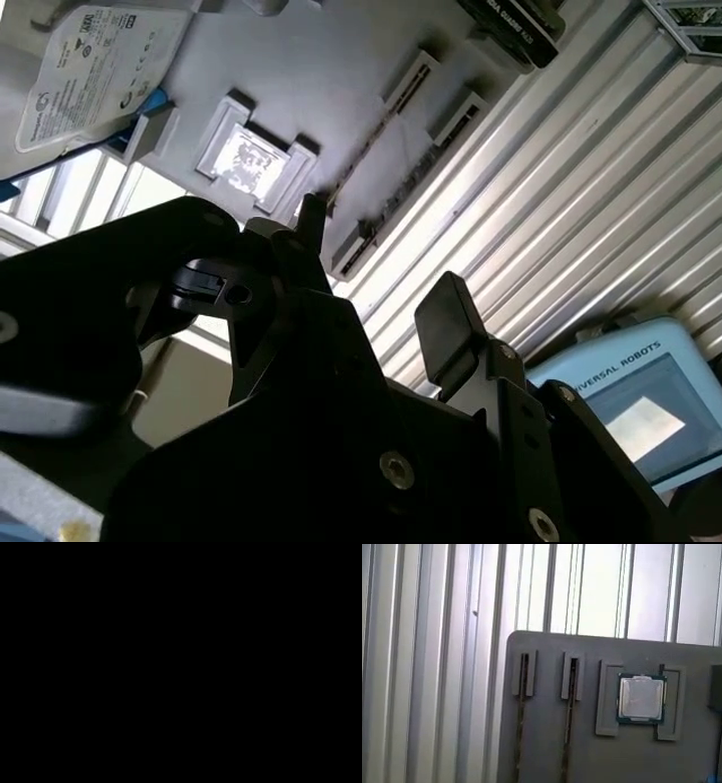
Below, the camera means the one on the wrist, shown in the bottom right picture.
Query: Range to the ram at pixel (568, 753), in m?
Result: Seen from the camera, the ram at pixel (568, 753) lies at a depth of 0.30 meters.
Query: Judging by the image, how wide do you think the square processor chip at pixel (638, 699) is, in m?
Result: In reality, the square processor chip at pixel (638, 699) is 0.03 meters wide.
